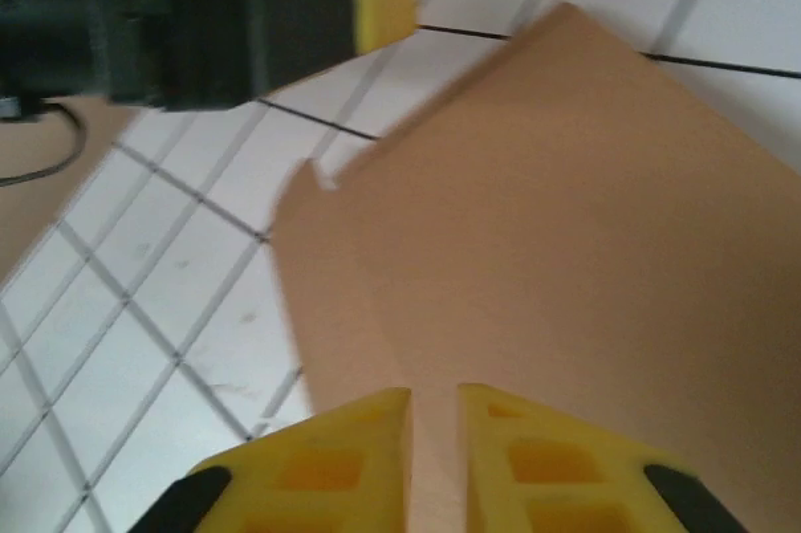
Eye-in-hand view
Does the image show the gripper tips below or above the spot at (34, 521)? Above.
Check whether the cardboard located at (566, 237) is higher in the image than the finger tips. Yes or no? Yes.
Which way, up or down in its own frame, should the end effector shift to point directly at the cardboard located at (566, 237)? Down.
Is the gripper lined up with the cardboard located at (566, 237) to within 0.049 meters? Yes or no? No.
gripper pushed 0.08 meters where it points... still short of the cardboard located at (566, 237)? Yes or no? Yes.
